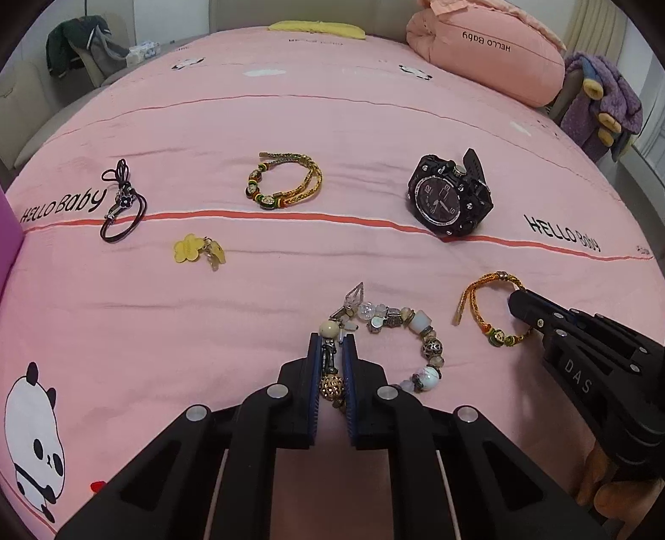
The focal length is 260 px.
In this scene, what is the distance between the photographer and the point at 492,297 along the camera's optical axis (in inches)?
5.80

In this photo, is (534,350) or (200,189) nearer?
(534,350)

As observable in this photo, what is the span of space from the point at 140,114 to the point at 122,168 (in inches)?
7.21

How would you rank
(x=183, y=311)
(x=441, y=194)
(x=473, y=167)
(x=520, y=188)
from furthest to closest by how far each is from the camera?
(x=520, y=188) > (x=473, y=167) > (x=441, y=194) > (x=183, y=311)

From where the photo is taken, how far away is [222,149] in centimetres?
19.9

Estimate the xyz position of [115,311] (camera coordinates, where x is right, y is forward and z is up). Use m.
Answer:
(-0.123, 0.108, -0.023)

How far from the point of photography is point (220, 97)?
276 mm

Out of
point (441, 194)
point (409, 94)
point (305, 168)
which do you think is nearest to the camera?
point (441, 194)

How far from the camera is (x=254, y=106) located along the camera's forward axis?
0.849ft

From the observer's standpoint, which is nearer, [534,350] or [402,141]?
[534,350]

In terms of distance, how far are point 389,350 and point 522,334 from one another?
97 mm

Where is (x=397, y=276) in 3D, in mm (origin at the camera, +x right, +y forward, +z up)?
(38, 147, -4)

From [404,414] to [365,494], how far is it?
2.28 inches

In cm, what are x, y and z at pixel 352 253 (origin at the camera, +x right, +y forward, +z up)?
(1.2, 15.2, 0.9)

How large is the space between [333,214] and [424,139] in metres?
0.179

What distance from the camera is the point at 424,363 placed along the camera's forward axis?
0.119 m

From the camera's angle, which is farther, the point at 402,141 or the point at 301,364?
the point at 402,141

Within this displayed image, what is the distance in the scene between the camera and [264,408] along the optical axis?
0.215ft

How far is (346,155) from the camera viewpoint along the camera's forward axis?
8.34 inches

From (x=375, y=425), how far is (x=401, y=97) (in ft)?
1.425

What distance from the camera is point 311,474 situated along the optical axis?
84mm

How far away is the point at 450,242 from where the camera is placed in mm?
172

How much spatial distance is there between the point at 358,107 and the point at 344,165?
0.494 ft
